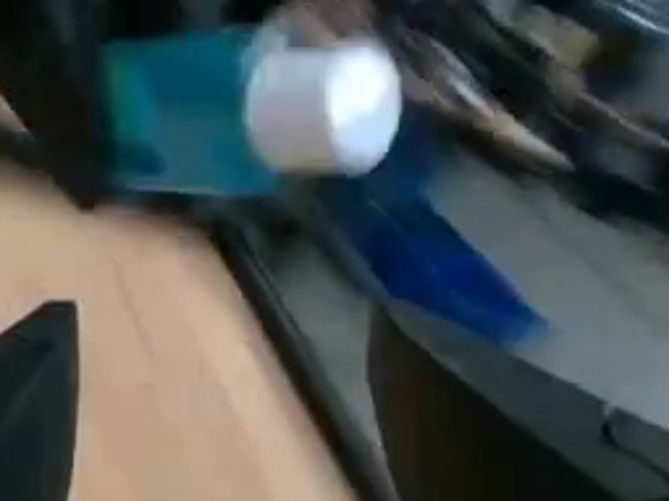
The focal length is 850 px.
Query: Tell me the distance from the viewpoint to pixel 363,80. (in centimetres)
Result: 16.9 centimeters
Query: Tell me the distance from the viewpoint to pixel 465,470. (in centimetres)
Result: 8.7 centimeters
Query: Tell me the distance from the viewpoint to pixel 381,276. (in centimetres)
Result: 334.0 centimeters
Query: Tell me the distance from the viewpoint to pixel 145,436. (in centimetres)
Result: 46.5 centimeters
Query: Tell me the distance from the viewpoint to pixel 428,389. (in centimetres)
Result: 9.3 centimeters
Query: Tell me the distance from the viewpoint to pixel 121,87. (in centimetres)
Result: 18.7 centimeters
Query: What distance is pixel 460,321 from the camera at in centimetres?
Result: 314.2 centimeters
